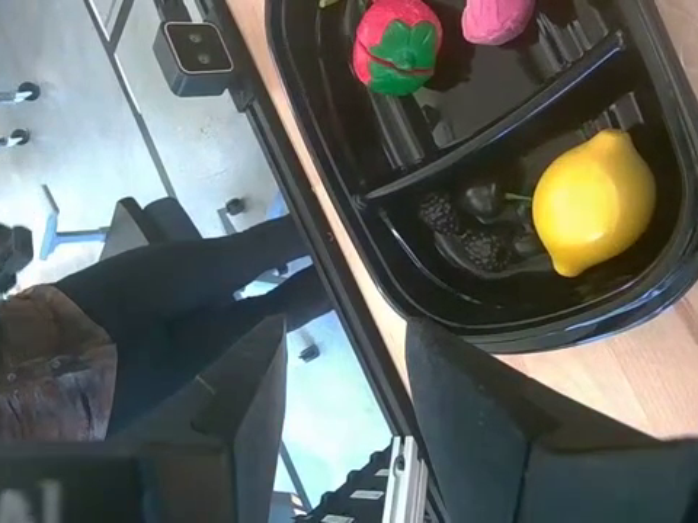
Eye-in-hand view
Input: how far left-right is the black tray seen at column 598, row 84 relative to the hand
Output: Right: 9.8 cm.
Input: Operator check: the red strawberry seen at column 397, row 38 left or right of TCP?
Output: Right.
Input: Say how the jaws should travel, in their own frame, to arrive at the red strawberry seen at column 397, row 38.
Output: Right: 2.9 cm / up: 7.7 cm / forward: 14.6 cm.
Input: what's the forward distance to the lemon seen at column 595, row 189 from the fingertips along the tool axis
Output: 8.0 cm.
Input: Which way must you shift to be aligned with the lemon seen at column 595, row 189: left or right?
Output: Right.
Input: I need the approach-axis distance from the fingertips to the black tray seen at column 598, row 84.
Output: 9.4 cm.
